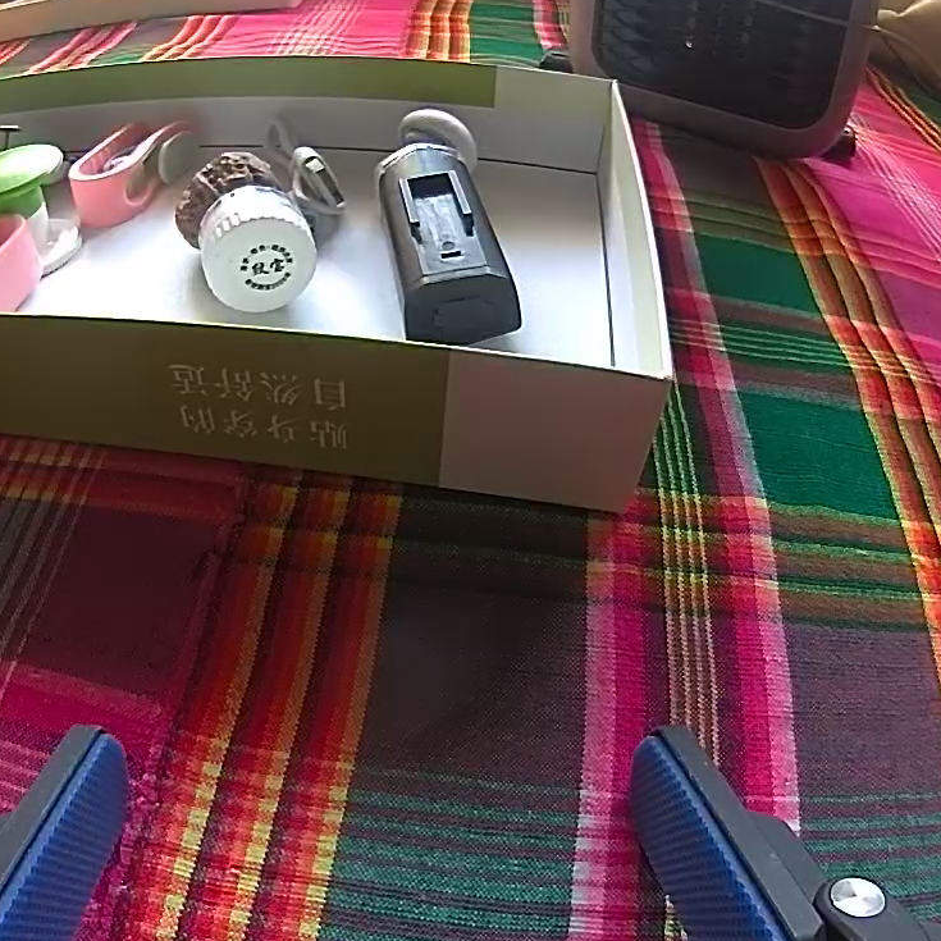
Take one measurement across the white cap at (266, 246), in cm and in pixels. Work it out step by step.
Real size ≈ 2.6 cm
Edge pixels: (202, 259), (313, 237)
Apparent size = √((313 - 202)² + (259 - 237)²) = 113 px
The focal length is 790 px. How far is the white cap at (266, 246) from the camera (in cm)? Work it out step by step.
Depth = focal length × real size / apparent size = 790 × 2.6 / 113 = 18.2 cm
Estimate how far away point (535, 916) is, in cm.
10.6
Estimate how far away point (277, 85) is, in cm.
22.7
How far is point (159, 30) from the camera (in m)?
0.364
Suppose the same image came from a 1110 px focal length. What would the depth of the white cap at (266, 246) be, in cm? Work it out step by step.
Depth = focal length × real size / apparent size = 1110 × 2.6 / 113 = 25.5 cm
